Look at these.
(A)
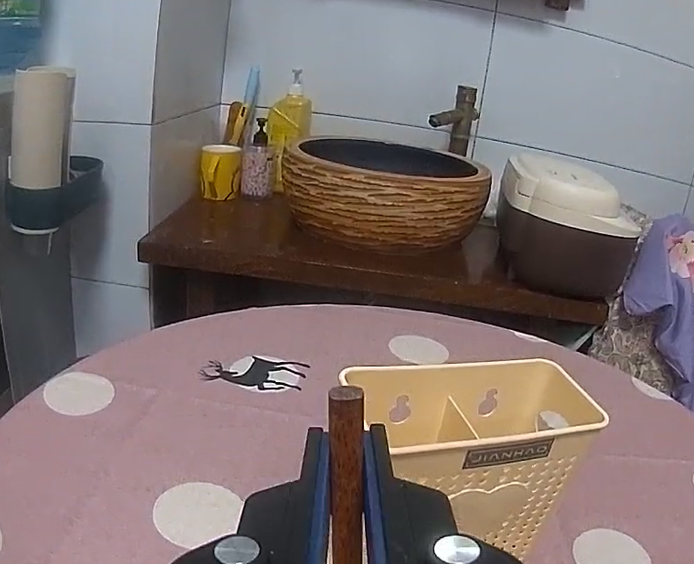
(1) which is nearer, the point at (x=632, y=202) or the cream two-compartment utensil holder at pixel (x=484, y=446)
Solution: cream two-compartment utensil holder at pixel (x=484, y=446)
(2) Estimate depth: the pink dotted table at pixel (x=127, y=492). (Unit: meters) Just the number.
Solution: 0.385
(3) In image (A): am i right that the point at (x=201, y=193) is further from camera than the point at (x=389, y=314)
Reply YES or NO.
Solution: YES
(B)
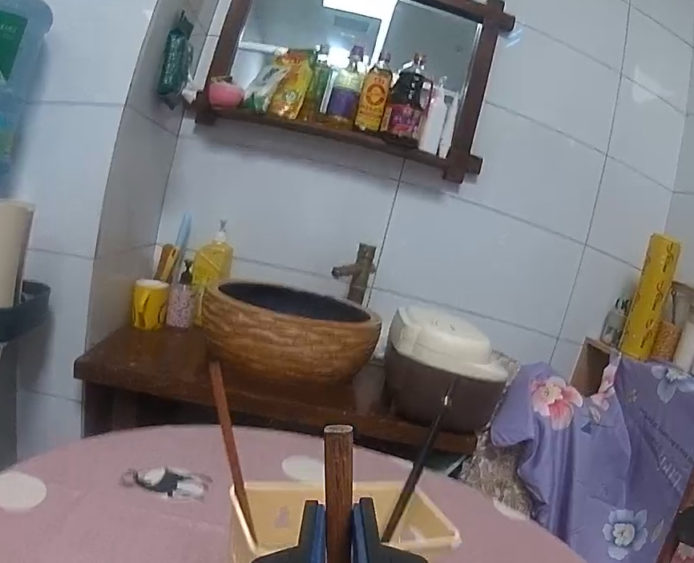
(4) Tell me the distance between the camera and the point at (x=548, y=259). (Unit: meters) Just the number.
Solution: 1.368
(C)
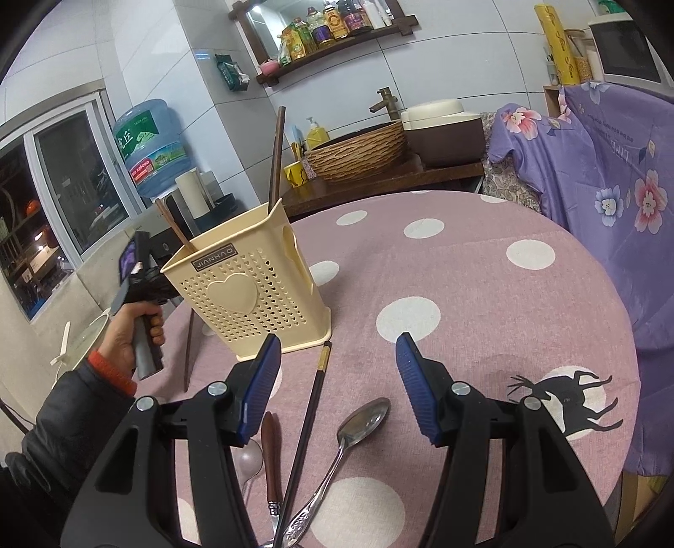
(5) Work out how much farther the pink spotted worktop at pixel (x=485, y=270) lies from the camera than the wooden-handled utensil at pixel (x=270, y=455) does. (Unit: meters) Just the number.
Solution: 0.101
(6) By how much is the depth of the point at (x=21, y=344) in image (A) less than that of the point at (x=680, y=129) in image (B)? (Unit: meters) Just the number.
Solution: 0.525
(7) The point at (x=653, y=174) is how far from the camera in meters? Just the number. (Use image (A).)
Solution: 1.241
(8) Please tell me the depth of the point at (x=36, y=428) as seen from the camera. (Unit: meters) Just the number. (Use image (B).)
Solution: 0.882
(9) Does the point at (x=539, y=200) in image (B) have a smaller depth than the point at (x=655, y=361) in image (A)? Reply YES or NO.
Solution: NO
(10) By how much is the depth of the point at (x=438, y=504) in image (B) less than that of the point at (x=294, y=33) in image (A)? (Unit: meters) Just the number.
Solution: 0.563
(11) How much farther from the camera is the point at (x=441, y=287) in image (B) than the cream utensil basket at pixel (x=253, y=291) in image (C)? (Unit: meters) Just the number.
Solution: 1.105
